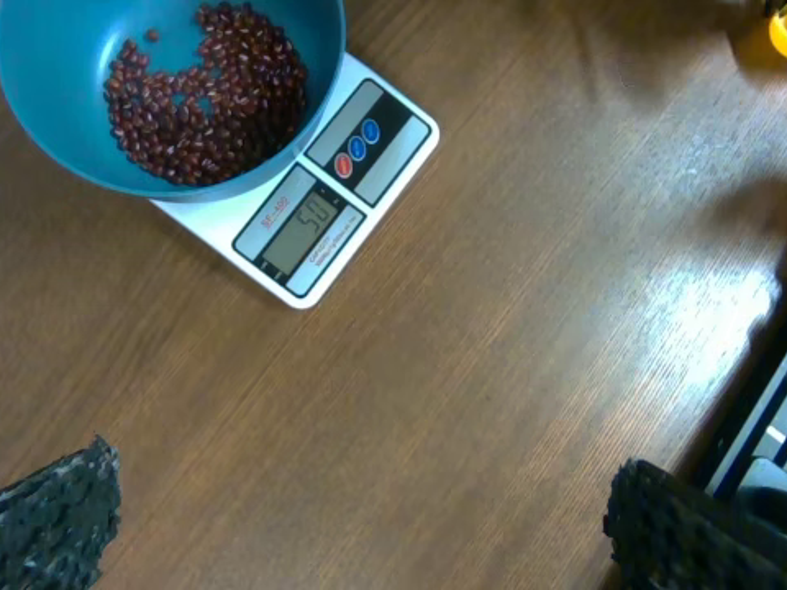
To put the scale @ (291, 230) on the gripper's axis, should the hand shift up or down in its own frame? down
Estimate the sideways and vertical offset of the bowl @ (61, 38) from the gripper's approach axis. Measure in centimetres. 17.1 cm to the left / 7.2 cm up
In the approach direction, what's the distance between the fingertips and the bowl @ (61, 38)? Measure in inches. 9.8 in
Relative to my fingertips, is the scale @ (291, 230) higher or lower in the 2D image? higher
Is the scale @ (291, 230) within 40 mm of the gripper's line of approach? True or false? false
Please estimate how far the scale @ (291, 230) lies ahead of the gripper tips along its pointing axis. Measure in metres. 0.242 m
